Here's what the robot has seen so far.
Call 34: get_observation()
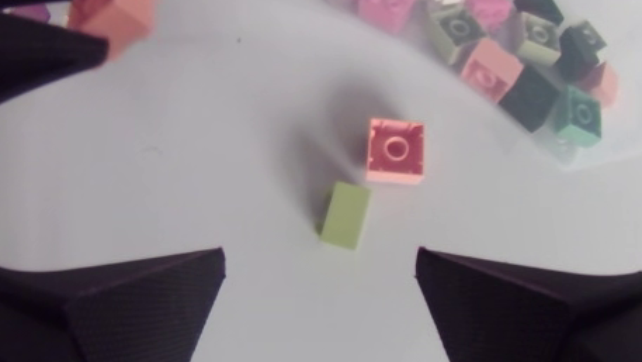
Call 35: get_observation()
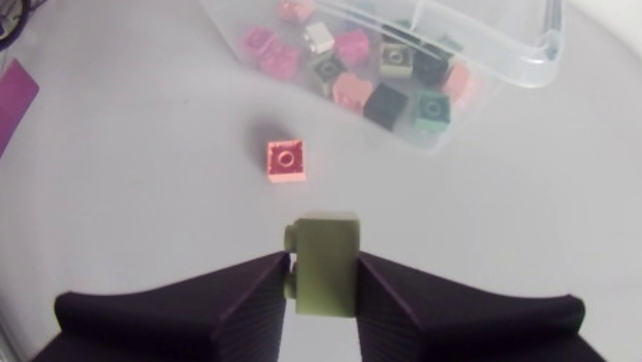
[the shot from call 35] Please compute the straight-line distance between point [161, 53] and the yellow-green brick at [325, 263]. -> Approx. 382 millimeters
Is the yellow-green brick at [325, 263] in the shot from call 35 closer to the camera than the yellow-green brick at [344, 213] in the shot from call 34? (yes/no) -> Yes
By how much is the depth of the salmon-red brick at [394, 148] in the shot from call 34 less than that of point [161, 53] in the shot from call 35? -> 181 millimeters
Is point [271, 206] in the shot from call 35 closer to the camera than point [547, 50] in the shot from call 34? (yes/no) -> No
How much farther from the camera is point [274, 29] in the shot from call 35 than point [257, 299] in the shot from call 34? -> 41 millimeters
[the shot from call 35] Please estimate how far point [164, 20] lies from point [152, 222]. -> Approx. 289 millimeters
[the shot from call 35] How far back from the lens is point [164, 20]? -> Approx. 376 millimeters
